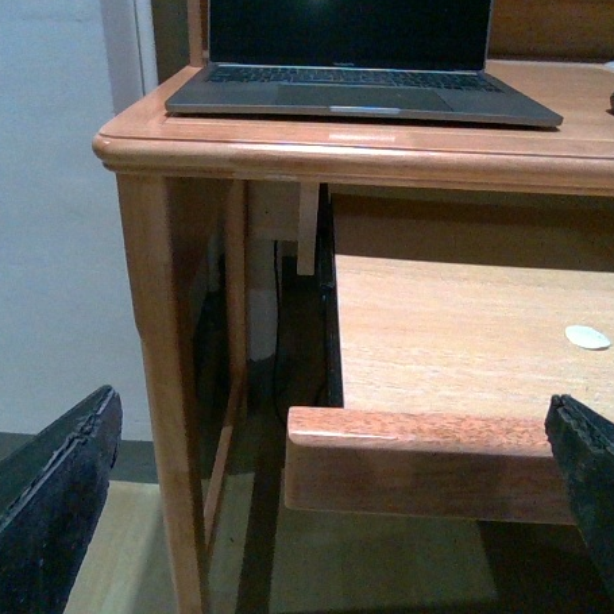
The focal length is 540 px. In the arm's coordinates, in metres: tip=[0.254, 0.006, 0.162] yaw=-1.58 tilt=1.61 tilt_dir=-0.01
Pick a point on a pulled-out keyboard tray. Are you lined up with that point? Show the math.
Pulled-out keyboard tray: pixel (421, 437)
Going straight down, the gripper lands: below the picture
Error right in the picture ~ 0.049 m
Error up in the picture ~ 0.085 m
Picture right, in the arm's axes = (cos(yaw), sin(yaw)) = (cos(-1.58), sin(-1.58)) = (-0.009, -1.000)
Picture up, in the arm's axes = (-sin(yaw), cos(yaw)) = (1.000, -0.009)
Move = error right * picture right + error up * picture up = 0.049 * (-0.009, -1.000) + 0.085 * (1.000, -0.009) = (0.085, -0.050) m
New position = tip + move = (0.254, 0.006) + (0.085, -0.050) = (0.339, -0.044) m
Distance to move = sqrt(0.085**2 + (-0.050)**2) = 0.099 m
Lined up (within 0.02 m)? 0.099 >= 0.02, so no
